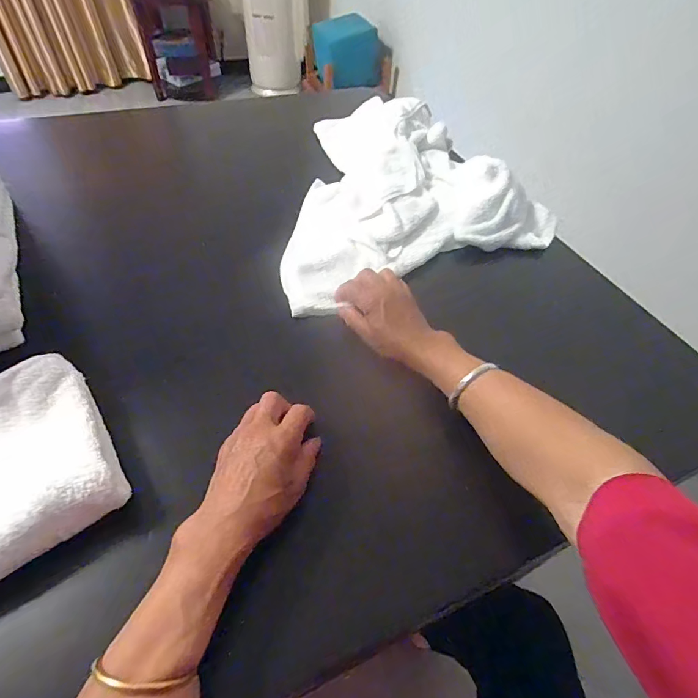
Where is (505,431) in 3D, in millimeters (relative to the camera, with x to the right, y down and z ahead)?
(130, 69, 345)

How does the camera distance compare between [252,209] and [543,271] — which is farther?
[252,209]

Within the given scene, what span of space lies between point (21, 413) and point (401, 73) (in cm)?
254.0

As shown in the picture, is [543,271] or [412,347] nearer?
[412,347]

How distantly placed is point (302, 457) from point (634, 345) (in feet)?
1.505

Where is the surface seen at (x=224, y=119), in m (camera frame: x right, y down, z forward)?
(-0.677, -1.244, 2.242)

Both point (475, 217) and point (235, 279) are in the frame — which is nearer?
point (475, 217)

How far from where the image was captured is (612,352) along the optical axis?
0.556 metres

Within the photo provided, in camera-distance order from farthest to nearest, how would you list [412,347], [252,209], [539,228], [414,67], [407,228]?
[252,209]
[414,67]
[539,228]
[407,228]
[412,347]

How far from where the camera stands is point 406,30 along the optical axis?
2.094 metres

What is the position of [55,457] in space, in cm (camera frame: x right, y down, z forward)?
(-24.1, 8.9, 33.9)

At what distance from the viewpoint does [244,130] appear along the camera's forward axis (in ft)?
7.423

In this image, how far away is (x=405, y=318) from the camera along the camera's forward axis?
45.3cm

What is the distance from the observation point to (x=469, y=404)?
0.383 meters

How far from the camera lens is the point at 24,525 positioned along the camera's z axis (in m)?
0.297

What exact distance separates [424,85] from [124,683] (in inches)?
100.72

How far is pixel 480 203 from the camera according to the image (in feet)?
1.975

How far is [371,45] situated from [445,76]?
0.461 meters

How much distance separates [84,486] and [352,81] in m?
2.510

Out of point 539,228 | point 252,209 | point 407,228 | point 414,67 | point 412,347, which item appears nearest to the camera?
point 412,347

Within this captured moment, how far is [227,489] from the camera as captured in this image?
0.315 metres

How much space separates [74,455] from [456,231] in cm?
52.9

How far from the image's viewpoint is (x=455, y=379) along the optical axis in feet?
1.315
